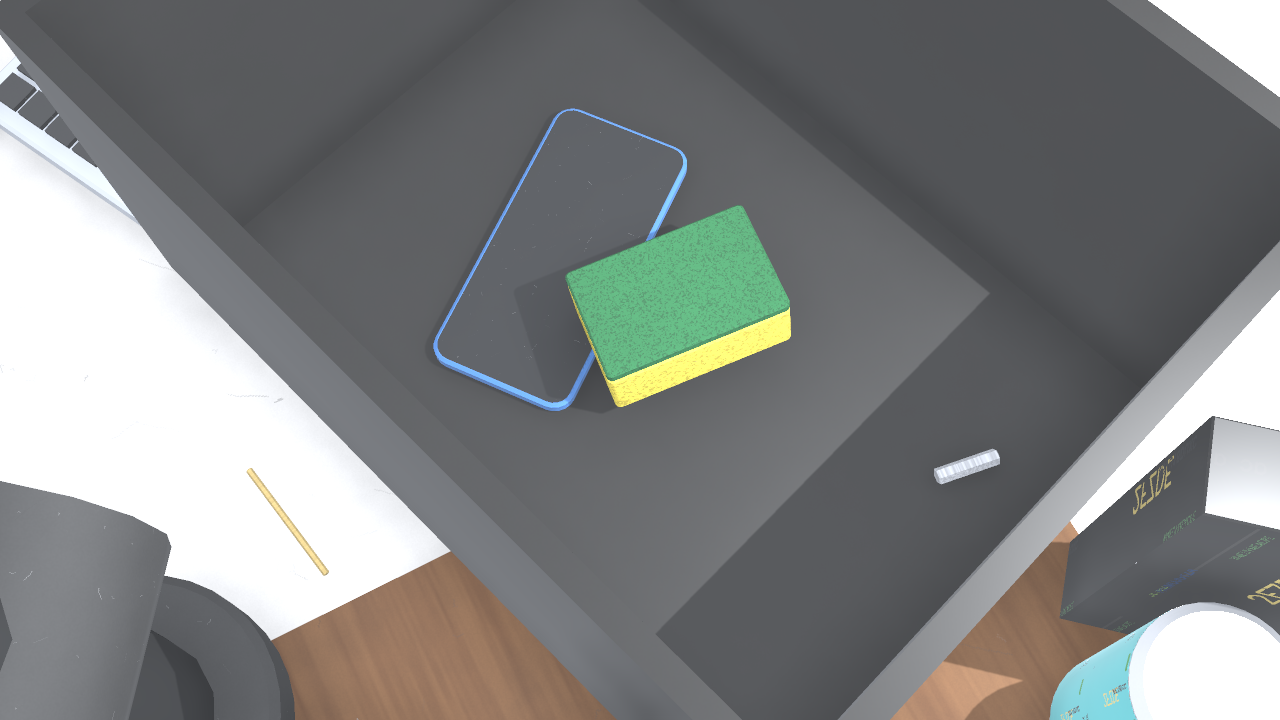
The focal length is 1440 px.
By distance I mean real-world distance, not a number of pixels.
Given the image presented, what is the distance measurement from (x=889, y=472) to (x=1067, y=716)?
137 mm

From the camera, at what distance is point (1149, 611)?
616 mm

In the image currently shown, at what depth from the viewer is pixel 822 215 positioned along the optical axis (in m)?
0.735

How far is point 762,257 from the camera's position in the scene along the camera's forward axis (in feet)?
2.183

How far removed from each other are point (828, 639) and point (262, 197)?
354 millimetres

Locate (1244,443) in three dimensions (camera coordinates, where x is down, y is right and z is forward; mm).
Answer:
(29, 209, 500)

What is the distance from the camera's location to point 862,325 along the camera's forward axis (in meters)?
0.713

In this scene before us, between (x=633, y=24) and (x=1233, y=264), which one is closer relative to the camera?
(x=1233, y=264)

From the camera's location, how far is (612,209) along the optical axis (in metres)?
0.728

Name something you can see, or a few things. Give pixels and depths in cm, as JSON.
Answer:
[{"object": "box", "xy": [1185, 535], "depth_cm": 51.5}, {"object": "phone", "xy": [547, 236], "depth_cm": 72.2}]

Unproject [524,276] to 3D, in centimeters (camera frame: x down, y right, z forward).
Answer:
(-4.1, -5.7, 71.5)

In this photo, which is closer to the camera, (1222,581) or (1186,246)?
(1222,581)

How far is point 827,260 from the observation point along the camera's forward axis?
28.57 inches

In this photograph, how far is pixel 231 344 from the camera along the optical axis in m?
0.717

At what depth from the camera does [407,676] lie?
0.655 metres

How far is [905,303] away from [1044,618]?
165 mm

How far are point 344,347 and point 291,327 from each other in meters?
0.032
